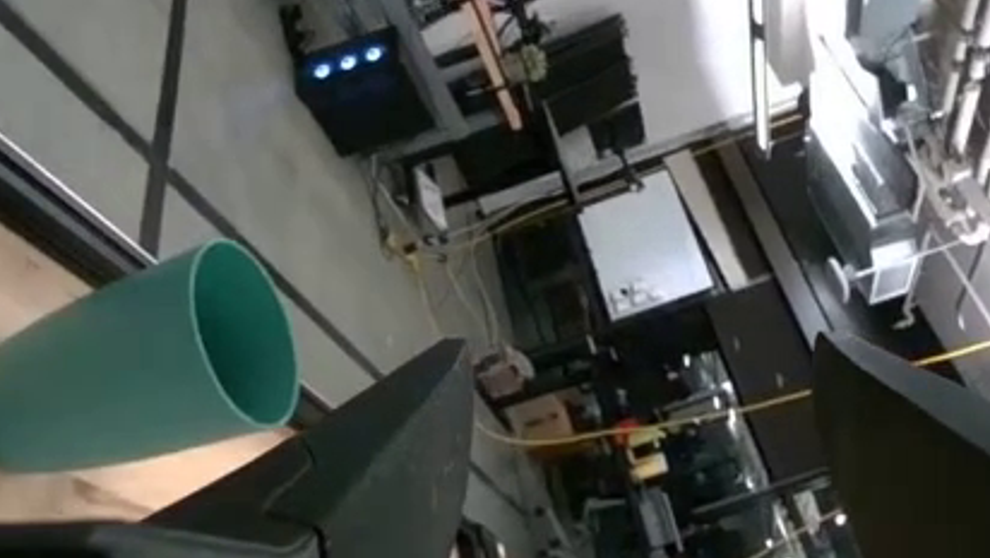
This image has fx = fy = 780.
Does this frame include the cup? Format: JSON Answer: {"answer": true}
